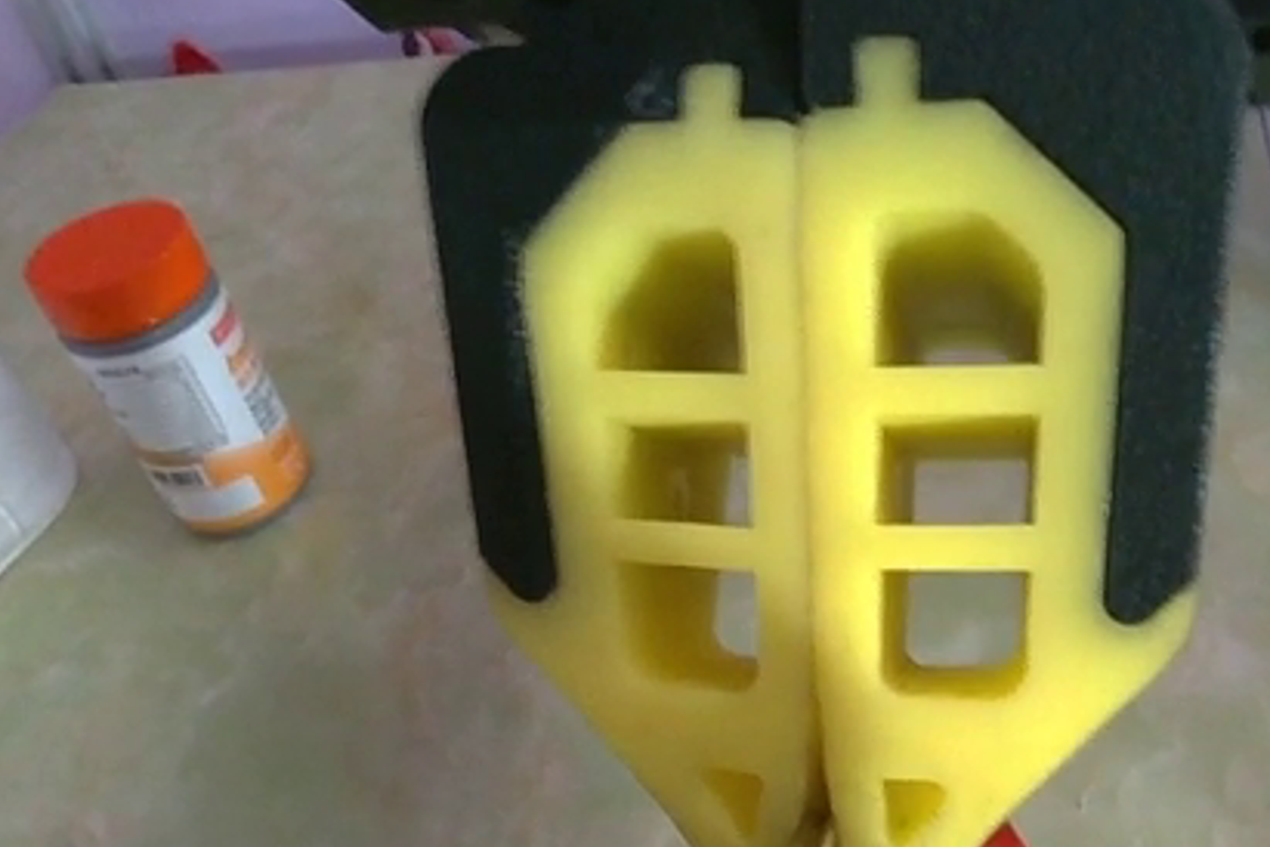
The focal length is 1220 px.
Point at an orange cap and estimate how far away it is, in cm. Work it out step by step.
Position in the image: (118, 270)
Edges: (44, 309), (193, 234)
Apparent size = √((193 − 44)² + (309 − 234)²) = 167 px
Physical size ≈ 5.0 cm
Depth = focal length × physical size / apparent size = 1220 × 5.0 / 167 = 36.5 cm
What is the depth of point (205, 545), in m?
0.435
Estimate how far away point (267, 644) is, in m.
0.395
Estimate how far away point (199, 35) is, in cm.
80.1
